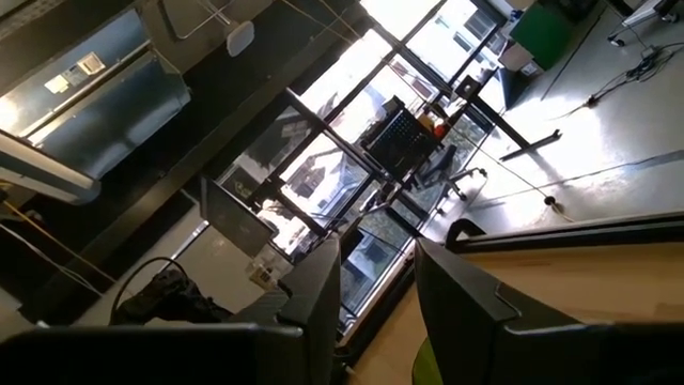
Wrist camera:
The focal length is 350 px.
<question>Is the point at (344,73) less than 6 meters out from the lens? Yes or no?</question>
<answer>Yes</answer>
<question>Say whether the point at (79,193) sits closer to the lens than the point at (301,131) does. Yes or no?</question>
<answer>Yes</answer>
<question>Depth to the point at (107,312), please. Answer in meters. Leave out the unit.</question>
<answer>2.96</answer>
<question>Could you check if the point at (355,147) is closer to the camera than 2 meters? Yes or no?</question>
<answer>No</answer>
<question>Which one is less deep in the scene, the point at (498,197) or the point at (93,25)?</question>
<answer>point at (93,25)</answer>
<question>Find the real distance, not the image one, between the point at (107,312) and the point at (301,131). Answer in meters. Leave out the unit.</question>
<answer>2.42</answer>
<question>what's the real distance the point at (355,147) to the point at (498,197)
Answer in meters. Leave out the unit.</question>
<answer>1.53</answer>
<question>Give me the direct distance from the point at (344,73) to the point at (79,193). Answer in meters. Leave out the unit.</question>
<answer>2.70</answer>
